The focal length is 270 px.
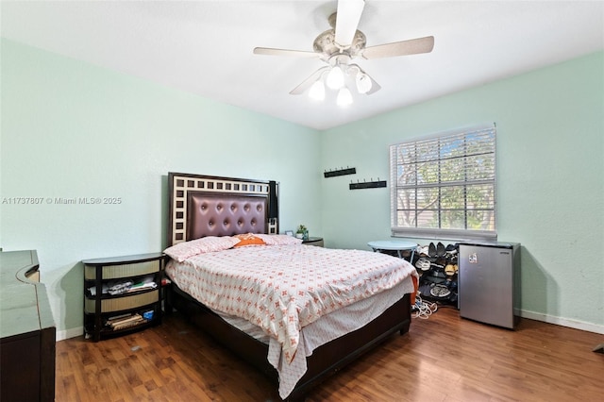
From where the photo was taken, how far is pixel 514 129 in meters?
3.05

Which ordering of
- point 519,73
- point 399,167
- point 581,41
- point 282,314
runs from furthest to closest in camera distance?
point 399,167 → point 519,73 → point 581,41 → point 282,314

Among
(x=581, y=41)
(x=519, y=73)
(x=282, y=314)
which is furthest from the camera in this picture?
(x=519, y=73)

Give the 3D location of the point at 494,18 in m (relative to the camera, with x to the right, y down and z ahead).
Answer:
(1.50, -1.42, 2.08)

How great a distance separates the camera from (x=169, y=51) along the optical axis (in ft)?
8.28

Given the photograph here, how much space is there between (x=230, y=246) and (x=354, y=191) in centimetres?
236

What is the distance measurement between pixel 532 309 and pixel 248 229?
348 centimetres

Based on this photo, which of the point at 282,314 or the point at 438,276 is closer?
the point at 282,314

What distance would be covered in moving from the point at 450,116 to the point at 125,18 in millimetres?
3651

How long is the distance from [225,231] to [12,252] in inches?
75.6

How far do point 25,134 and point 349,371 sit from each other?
343 centimetres

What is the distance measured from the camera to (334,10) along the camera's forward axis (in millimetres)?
1988

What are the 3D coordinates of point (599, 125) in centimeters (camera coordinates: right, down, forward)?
(288, -73, 258)

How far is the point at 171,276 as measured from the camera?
9.51 feet

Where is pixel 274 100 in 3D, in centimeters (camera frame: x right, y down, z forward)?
(-38, -139, 369)

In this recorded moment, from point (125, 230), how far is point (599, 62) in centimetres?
509

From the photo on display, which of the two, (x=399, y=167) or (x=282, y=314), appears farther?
(x=399, y=167)

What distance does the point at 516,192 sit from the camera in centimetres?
304

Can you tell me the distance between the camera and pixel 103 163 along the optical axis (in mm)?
2785

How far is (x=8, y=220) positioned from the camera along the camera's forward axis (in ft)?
7.55

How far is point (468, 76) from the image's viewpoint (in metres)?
3.04

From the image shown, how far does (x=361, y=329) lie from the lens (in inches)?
82.5

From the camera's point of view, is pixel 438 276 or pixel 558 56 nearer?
pixel 558 56
